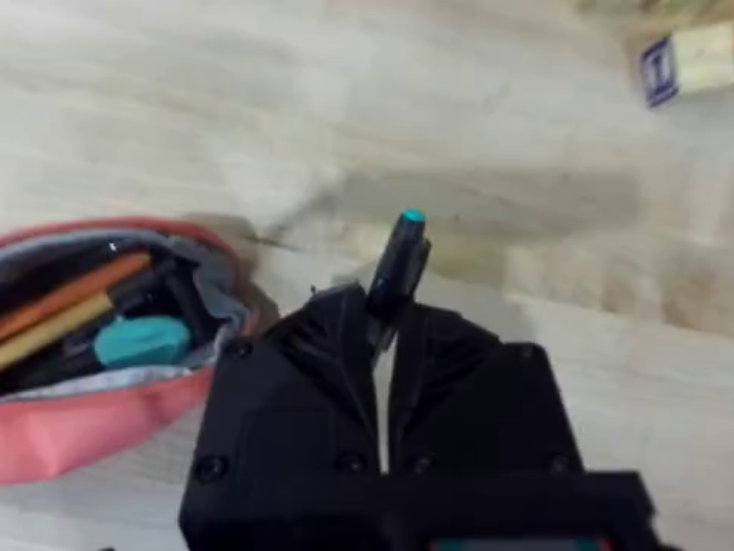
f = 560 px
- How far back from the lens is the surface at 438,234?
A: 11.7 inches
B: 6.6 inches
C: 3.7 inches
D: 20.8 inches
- A: 11.7 inches
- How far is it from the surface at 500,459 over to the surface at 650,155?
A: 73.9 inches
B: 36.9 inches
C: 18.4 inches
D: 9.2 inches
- D: 9.2 inches
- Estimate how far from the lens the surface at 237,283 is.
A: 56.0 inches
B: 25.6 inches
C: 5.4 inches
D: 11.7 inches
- D: 11.7 inches
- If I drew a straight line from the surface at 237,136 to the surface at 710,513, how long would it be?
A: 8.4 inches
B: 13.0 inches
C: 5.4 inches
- B: 13.0 inches
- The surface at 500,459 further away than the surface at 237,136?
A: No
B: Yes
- A: No
